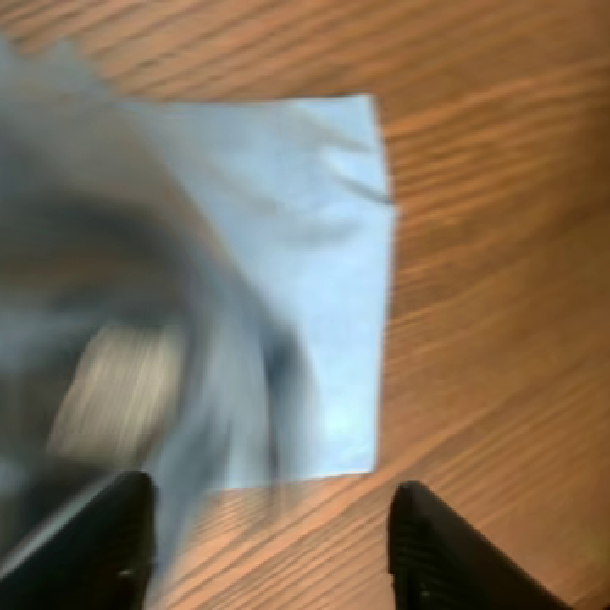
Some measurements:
Does the beige care label seen at column 117, row 409 surpass 7.1 cm in width? Yes or no? Answer: no
If I'm looking through this camera, how far away is the beige care label seen at column 117, row 409? (in centimeters) Leave out the unit. Answer: 23.6
how big is the beige care label seen at column 117, row 409 lengthwise
(in centimeters) Leave out the unit. Answer: 6.5
